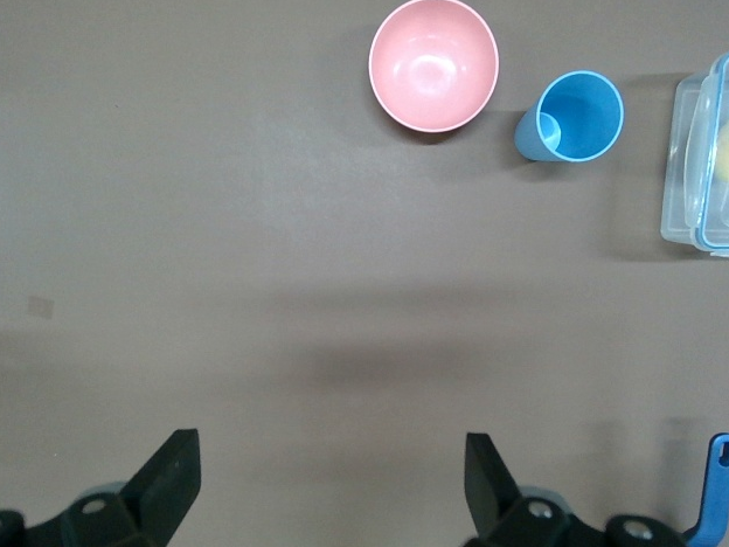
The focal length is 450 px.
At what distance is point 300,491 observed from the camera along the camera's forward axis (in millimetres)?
581

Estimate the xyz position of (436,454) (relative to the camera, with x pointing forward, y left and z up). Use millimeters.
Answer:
(575, -92, -232)

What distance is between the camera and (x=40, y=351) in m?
0.558

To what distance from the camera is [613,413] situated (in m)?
0.569

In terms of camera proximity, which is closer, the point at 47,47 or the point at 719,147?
the point at 719,147

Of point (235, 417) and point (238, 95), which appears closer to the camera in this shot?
point (238, 95)

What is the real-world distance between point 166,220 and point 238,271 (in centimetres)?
10.5

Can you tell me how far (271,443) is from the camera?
22.55 inches

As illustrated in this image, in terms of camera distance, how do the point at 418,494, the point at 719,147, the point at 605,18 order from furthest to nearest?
1. the point at 418,494
2. the point at 605,18
3. the point at 719,147

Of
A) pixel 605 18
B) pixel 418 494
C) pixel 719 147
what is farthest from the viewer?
pixel 418 494

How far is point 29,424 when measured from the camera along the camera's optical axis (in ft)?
1.868

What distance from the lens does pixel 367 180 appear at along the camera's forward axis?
53.3 cm

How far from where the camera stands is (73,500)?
22.94 inches

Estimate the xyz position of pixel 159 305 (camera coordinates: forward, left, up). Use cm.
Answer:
(55.1, 25.0, -3.9)

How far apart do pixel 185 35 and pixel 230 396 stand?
430 mm

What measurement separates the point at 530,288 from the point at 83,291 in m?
0.546

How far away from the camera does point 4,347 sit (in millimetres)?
557

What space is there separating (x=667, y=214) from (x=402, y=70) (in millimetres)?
354

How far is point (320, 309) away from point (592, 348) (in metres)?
0.342

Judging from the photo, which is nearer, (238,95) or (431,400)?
(238,95)

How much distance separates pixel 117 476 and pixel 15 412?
0.493 ft

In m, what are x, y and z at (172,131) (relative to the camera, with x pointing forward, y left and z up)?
(0.526, 0.224, 0.165)

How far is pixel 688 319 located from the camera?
0.555 m
